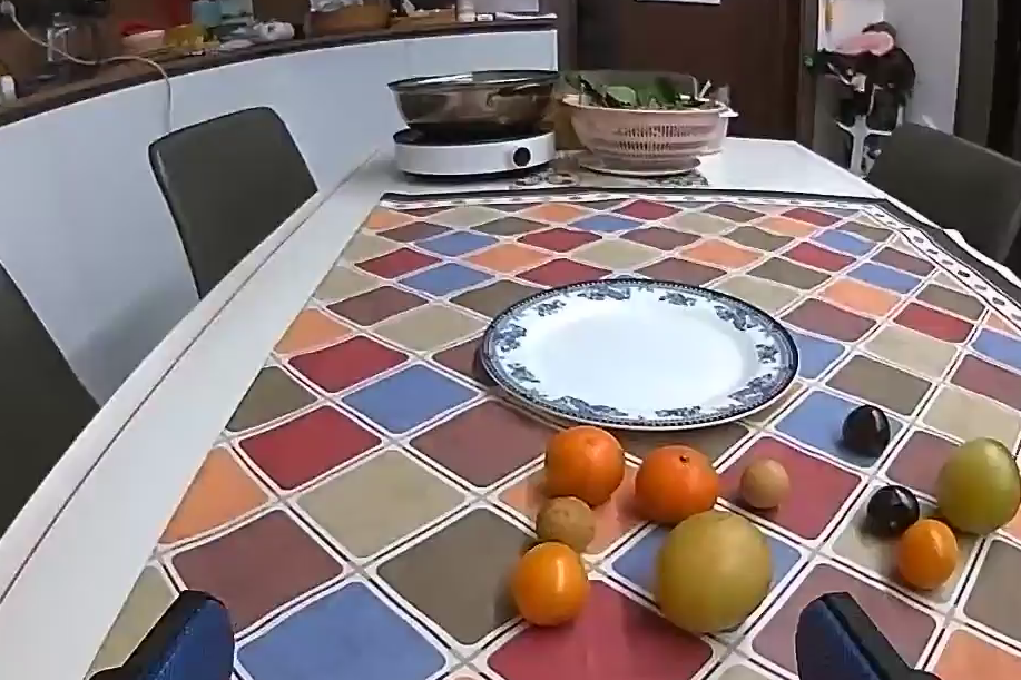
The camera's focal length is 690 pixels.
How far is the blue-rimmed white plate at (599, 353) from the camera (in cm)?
47.8
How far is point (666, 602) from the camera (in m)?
0.26
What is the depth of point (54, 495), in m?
0.36
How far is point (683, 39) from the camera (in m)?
2.27
